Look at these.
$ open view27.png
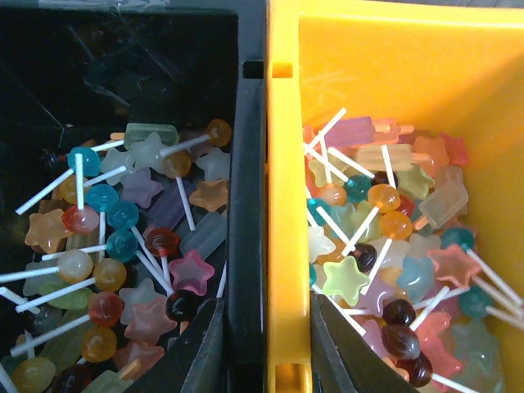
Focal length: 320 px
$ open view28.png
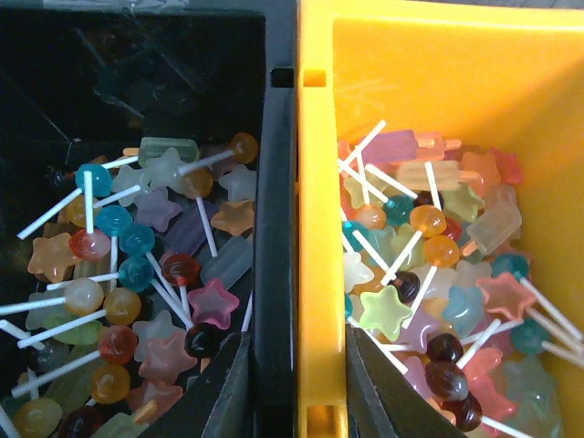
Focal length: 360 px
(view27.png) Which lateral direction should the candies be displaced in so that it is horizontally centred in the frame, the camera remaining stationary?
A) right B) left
B) left

